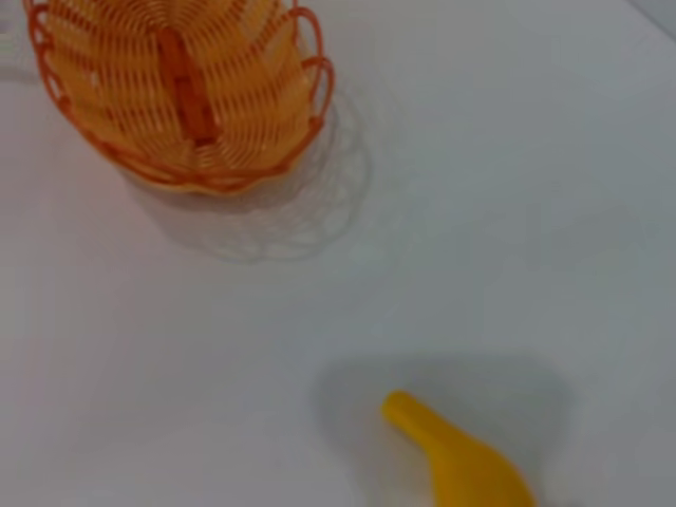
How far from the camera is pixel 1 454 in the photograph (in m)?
0.234

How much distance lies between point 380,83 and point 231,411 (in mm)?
195

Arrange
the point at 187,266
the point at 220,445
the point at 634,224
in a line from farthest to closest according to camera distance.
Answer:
the point at 634,224 > the point at 187,266 > the point at 220,445

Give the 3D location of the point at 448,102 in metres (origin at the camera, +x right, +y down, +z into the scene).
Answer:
(0.057, -0.083, 0.352)

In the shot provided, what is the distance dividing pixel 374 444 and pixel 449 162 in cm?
15.1

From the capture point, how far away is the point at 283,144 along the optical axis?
0.308 metres

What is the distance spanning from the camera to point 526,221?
0.317 metres

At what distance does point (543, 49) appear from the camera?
38.4 centimetres

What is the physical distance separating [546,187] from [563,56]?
102mm

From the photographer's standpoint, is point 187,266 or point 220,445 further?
point 187,266

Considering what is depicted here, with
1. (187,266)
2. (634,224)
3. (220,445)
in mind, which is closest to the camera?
(220,445)

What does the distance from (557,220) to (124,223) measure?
0.207 m

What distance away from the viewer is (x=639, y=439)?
0.268m

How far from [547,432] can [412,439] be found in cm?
5.7

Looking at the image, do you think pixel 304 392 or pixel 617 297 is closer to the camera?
pixel 304 392

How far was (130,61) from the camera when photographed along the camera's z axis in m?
0.331

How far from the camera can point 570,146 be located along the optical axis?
13.66 inches

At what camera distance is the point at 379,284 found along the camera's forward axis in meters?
0.289

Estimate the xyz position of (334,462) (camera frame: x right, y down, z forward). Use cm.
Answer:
(-0.4, 8.0, 24.8)

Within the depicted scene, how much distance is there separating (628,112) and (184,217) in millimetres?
254

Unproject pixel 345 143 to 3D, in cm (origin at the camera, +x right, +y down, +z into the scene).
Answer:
(0.1, -5.7, 32.7)

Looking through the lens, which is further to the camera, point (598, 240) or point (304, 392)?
point (598, 240)

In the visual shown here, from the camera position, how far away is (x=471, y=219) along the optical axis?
31.4 centimetres
